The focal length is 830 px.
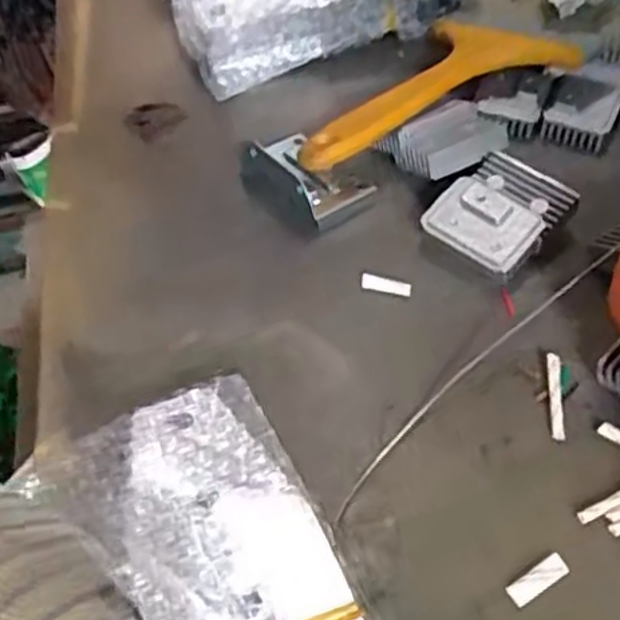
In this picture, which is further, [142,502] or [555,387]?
[555,387]

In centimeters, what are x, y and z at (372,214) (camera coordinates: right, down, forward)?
(2.9, -4.3, 38.2)

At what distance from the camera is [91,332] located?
0.34 m

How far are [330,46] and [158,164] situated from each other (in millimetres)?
126

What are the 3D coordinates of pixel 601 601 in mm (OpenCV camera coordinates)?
(92, 92, 255)

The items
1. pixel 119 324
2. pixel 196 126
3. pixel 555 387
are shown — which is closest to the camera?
pixel 555 387

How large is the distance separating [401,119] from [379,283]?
0.09m

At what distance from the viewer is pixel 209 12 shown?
0.46m

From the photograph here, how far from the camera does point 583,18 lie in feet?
1.39

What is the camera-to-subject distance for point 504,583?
0.26 meters

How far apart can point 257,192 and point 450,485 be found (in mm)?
173

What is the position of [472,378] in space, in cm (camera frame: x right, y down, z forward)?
(6.2, 2.7, 31.8)

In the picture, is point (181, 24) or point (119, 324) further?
point (181, 24)

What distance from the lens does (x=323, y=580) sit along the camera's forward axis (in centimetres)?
23.7

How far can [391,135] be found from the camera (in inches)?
15.60

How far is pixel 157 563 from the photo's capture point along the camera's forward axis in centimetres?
24.1

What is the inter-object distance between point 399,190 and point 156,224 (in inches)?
4.55

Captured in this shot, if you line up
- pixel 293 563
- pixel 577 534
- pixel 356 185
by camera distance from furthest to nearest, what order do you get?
1. pixel 356 185
2. pixel 577 534
3. pixel 293 563

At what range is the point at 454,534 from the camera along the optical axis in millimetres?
274

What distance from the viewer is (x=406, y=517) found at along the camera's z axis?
0.920 ft

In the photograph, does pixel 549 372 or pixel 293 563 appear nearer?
pixel 293 563

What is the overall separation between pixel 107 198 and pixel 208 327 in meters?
0.11

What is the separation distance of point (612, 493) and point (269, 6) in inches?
11.89
